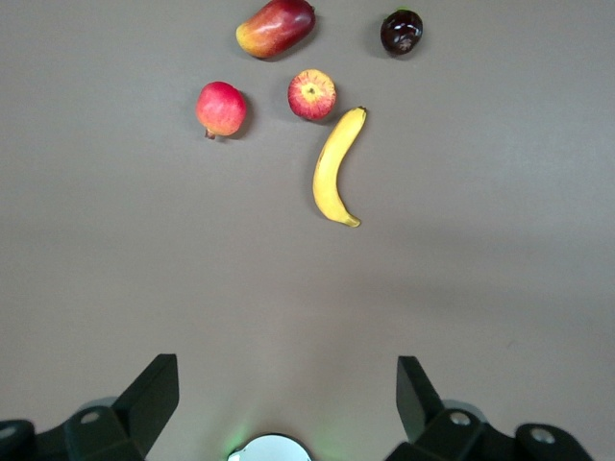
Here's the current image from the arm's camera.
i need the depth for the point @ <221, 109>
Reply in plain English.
Seen from the camera, the point @ <221, 109> lies at a depth of 0.553 m.
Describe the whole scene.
Several pieces of produce are spread out on a plain grey surface, all in the upper part of the view: a red and yellow mango, a pomegranate, an apple, a banana and a small dark eggplant. The black gripper fingers reach in from the bottom corners, and a pale rounded object shows at the bottom edge between them. The rest of the surface is empty.
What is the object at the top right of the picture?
It is a small, shiny, dark purple eggplant.
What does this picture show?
It shows a few fruits and a small eggplant lying on a grey surface, seen from above with two black gripper fingers at the bottom.
